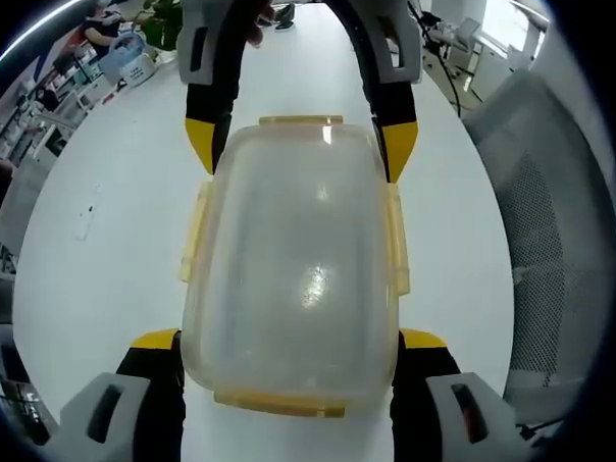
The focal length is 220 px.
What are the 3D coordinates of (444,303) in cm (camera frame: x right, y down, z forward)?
(12.0, 6.3, 15.5)

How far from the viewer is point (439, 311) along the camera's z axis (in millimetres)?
153

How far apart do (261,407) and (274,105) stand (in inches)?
12.73

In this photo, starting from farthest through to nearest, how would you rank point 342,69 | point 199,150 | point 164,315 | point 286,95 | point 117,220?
point 342,69
point 286,95
point 117,220
point 164,315
point 199,150

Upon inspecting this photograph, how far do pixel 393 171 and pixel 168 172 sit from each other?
0.824 ft

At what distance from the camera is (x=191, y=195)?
0.682 ft

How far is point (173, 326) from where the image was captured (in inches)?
6.06

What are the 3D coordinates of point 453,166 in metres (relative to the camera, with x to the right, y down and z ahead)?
(0.179, -0.078, 0.213)

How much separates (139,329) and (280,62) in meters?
0.48

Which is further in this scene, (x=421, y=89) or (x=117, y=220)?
(x=421, y=89)

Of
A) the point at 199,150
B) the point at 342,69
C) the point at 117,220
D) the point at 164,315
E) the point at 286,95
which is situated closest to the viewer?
the point at 199,150

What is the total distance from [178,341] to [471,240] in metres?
0.26

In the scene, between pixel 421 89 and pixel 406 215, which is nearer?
pixel 406 215

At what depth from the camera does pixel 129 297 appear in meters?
0.16

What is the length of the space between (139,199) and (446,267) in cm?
35.2

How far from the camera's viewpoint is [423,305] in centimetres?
15.6

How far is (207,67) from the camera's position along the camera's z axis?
3.13 inches

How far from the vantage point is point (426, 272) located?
0.17 m

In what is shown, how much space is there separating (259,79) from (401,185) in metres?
0.30

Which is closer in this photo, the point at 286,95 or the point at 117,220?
the point at 117,220

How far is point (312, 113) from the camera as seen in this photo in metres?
0.25

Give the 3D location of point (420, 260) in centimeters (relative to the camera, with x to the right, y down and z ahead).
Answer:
(10.0, 2.6, 17.1)

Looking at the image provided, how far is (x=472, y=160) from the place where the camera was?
219 mm
